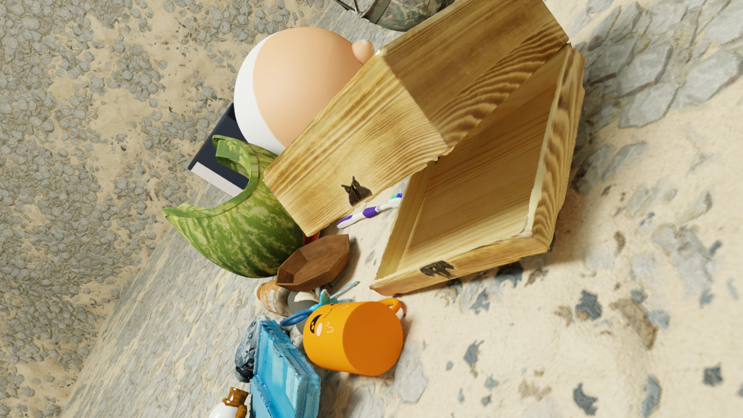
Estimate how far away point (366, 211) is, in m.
0.827
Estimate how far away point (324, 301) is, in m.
0.662
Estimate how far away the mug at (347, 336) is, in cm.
61.4
